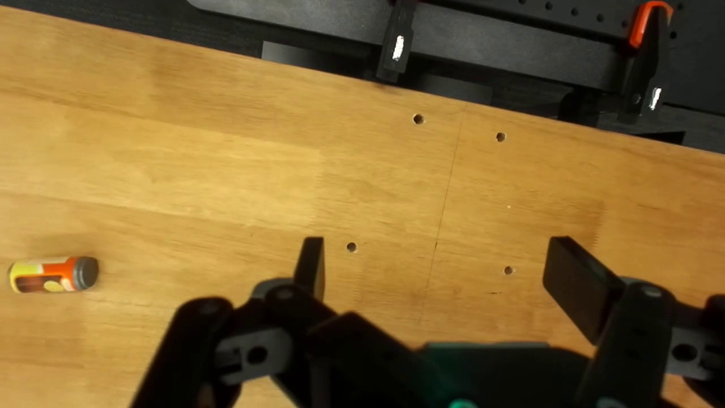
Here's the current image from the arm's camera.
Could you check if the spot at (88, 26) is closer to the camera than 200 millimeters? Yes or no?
No
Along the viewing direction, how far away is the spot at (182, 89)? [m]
Approximately 0.362 meters.
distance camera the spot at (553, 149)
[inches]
Depth: 16.0 inches.
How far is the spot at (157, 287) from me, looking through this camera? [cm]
Estimated at 38.2 centimeters.
